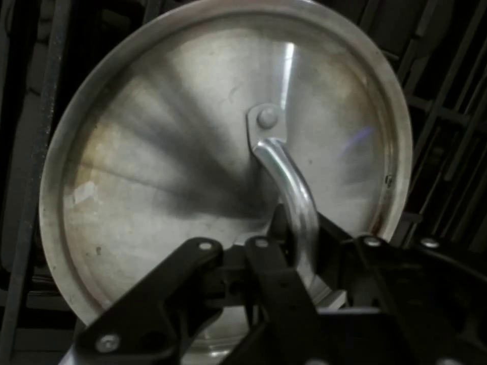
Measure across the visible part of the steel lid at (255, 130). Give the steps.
Real size ≈ 18.0 cm
Edge pixels: (40, 191), (401, 89)
Size in pixels = sqrt((401 - 40)^2 + (191 - 89)^2) = 375 px
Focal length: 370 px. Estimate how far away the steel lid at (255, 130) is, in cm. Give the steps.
Depth = focal length * real size / size in pixels = 370 * 18.0 / 375 = 17.8 cm
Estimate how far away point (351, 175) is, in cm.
20.1
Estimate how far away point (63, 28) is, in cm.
22.4
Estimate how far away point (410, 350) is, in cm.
7.4
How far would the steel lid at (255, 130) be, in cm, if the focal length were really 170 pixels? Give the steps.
Depth = focal length * real size / size in pixels = 170 * 18.0 / 375 = 8.2 cm
